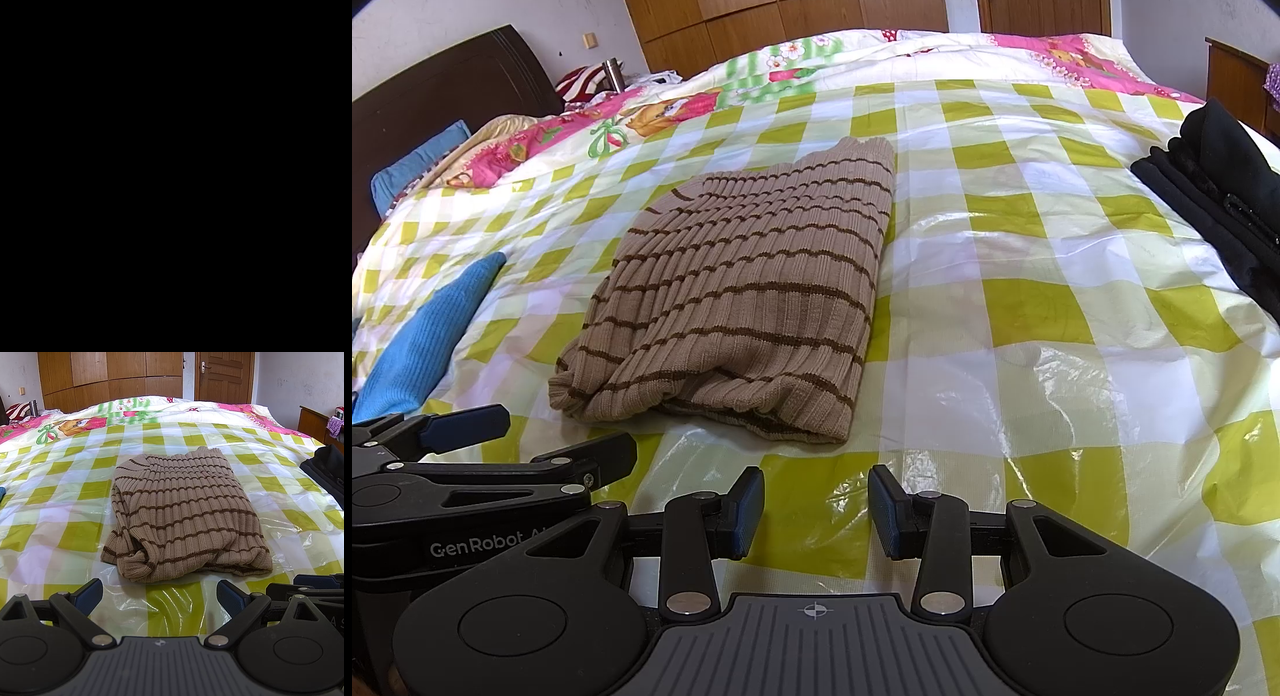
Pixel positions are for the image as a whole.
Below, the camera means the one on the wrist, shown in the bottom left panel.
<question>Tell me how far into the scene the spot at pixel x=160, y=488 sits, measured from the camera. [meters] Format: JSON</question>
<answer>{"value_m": 0.249}</answer>
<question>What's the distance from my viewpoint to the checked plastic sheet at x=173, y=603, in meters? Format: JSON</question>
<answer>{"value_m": 0.173}</answer>
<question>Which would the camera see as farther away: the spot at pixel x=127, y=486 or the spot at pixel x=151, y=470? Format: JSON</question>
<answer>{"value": "spot at pixel x=151, y=470"}</answer>
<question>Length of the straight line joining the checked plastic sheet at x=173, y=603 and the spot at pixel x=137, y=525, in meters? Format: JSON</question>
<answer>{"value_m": 0.088}</answer>
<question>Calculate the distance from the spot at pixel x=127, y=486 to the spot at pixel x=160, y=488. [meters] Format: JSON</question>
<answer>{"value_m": 0.042}</answer>
